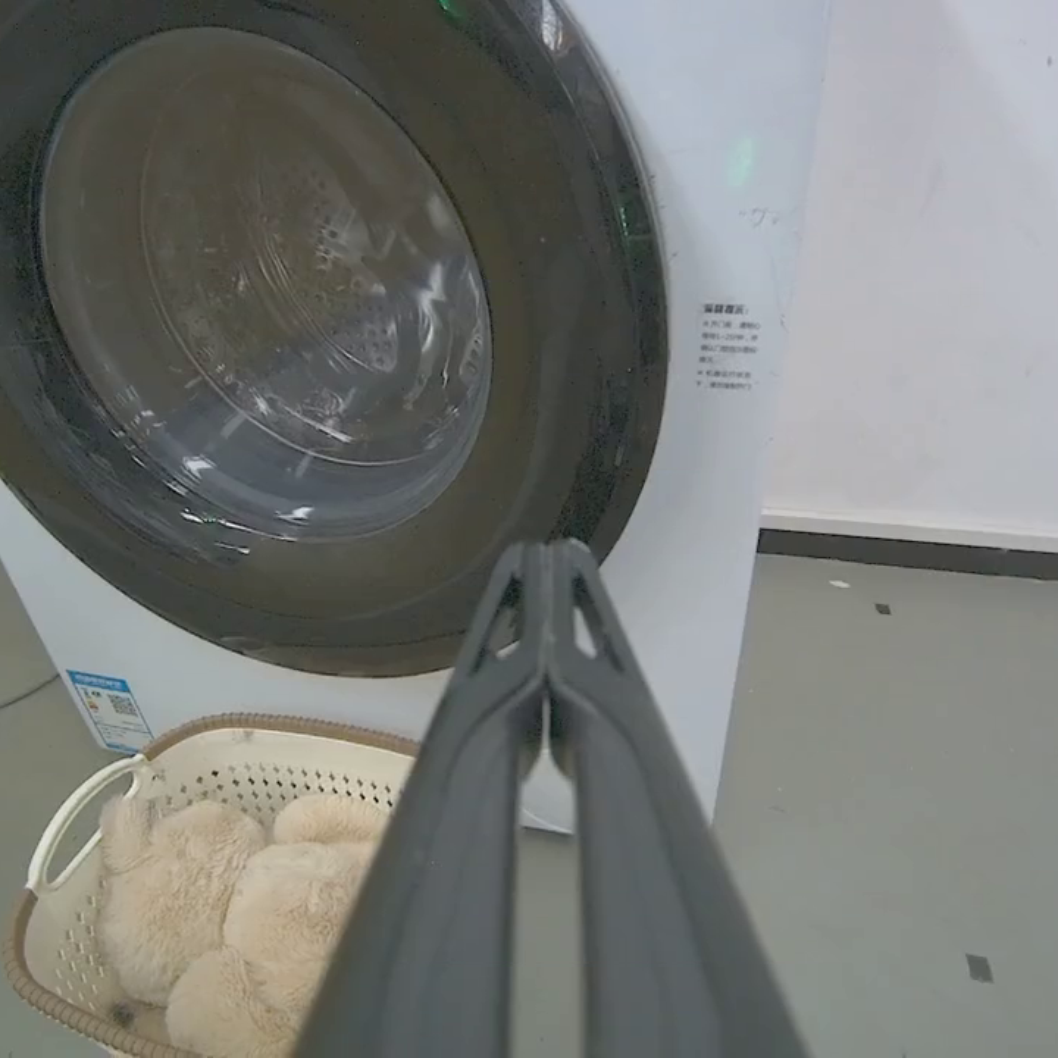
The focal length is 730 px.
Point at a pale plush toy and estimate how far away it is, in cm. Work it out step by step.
Pixel: (180, 854)
Opposite edges: (175, 980), (184, 808)
Size in pixels = sqrt((184 - 175)^2 + (980 - 808)^2) = 172 px
Real size: about 11.6 cm
Distance = focal length * real size / size in pixels = 730 * 11.6 / 172 = 49.2 cm
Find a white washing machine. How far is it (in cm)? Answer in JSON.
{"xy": [331, 259], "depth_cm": 45.1}
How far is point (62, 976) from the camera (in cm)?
46.6
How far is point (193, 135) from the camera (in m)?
0.41
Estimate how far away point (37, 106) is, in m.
0.39
